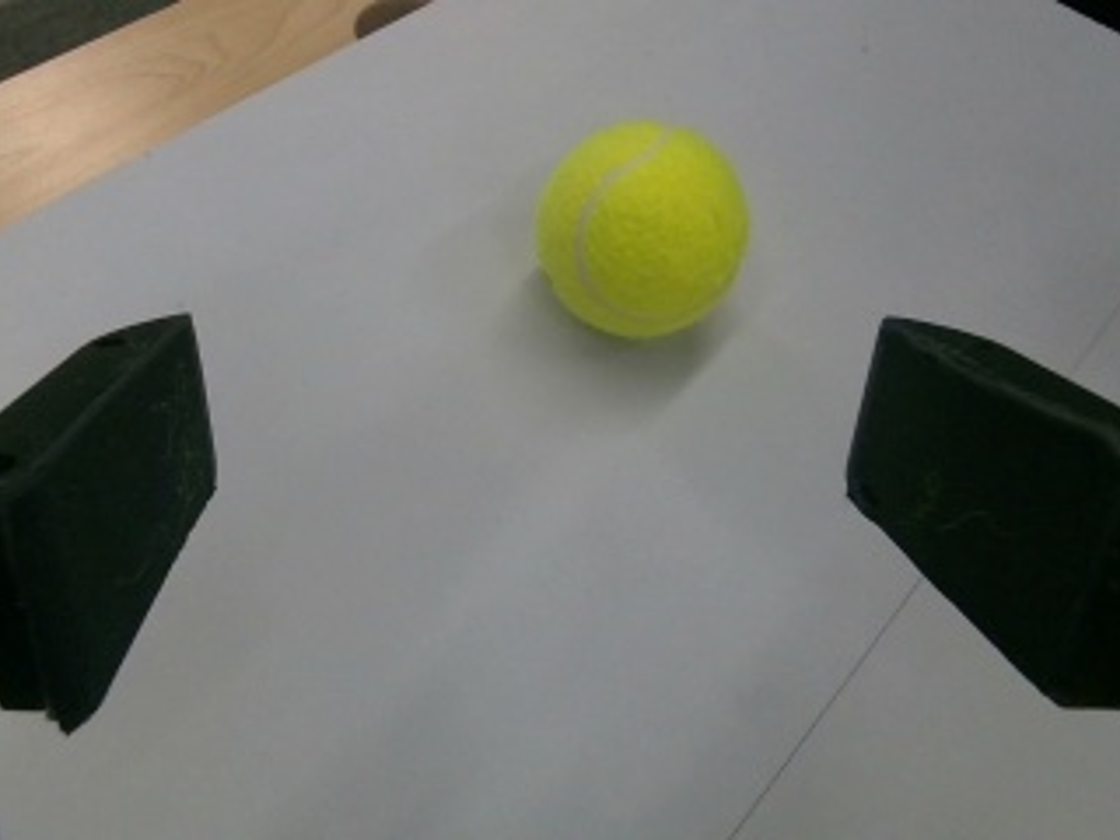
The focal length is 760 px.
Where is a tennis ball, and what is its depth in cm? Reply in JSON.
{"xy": [645, 218], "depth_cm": 21.2}
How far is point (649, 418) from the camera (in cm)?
24.5
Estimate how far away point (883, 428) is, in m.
0.092
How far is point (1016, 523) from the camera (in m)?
0.074
